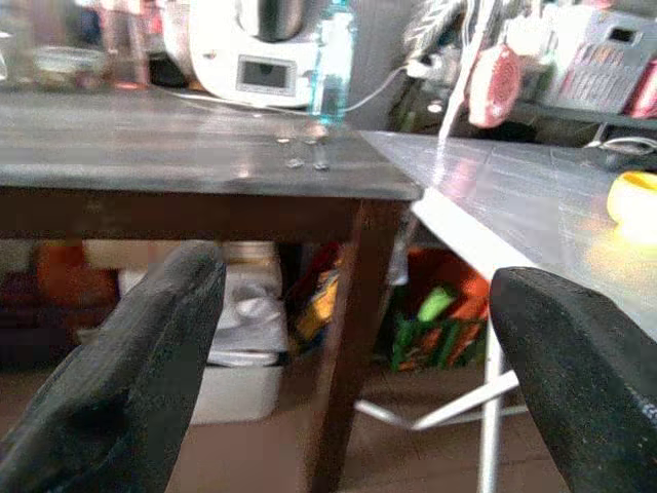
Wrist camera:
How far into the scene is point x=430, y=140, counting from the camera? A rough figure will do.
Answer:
82 centimeters
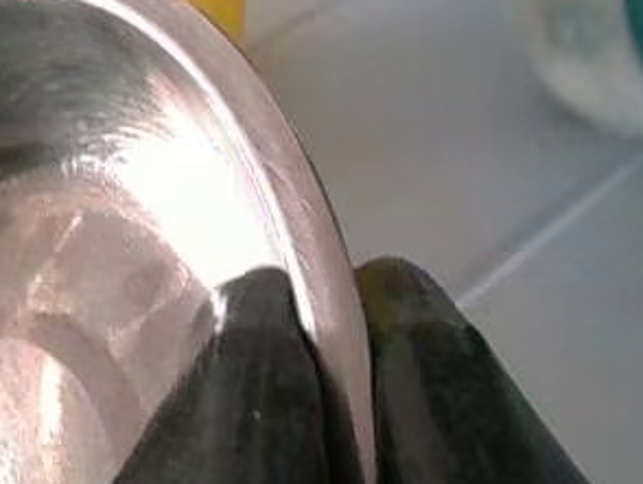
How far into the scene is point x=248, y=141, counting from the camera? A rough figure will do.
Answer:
9 centimeters
